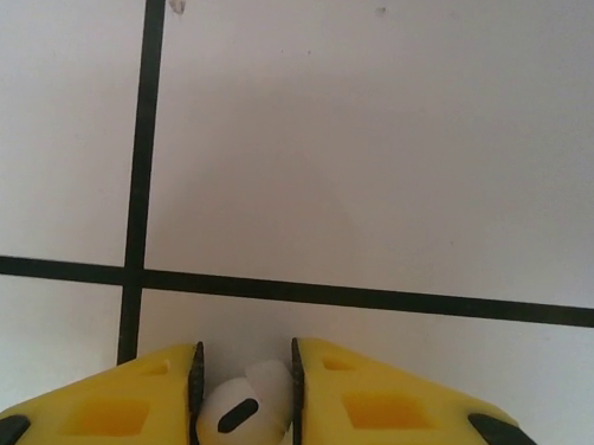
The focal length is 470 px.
How far are the tips of the gripper jaws from the white earbud at pixel (238, 421)? [centimeters]
1.5 cm
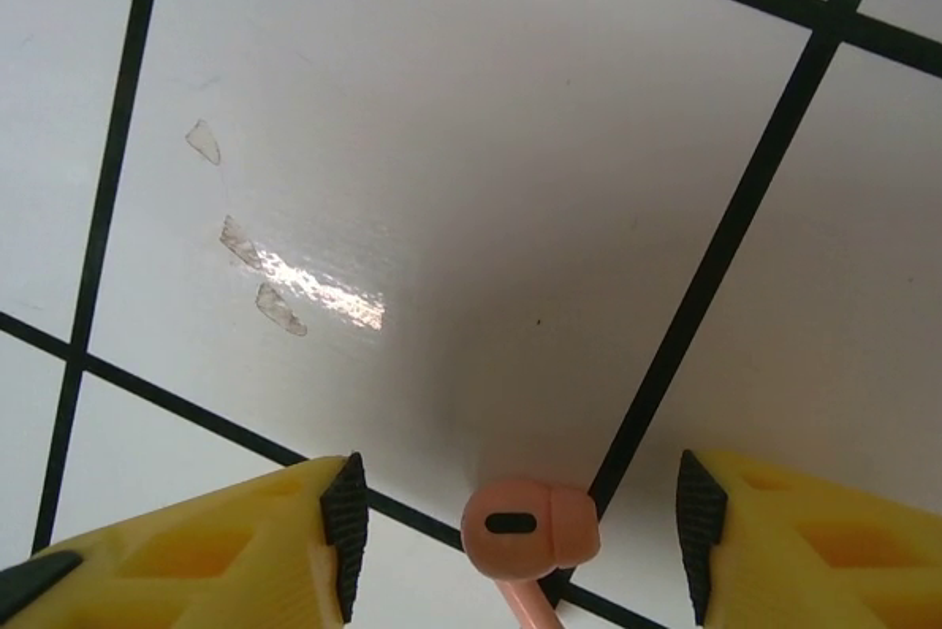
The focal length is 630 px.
How far are the tips of the gripper jaws from the salmon-pink earbud at pixel (532, 520)? [centimeters]
0.8 cm
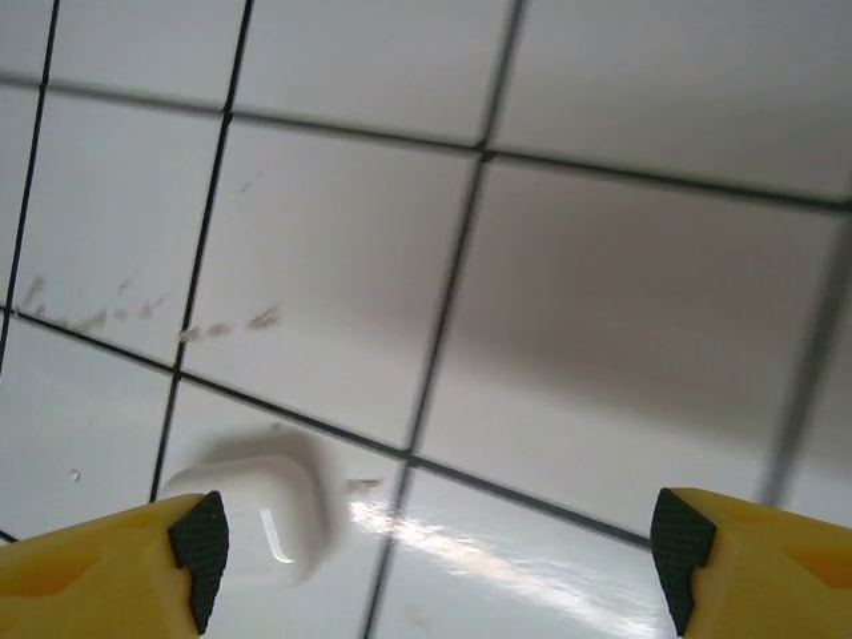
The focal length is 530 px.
How far are the tips of the gripper jaws from the white case at pixel (260, 511)?
1: 11.7 cm
2: 38.1 cm
3: 21.1 cm
1
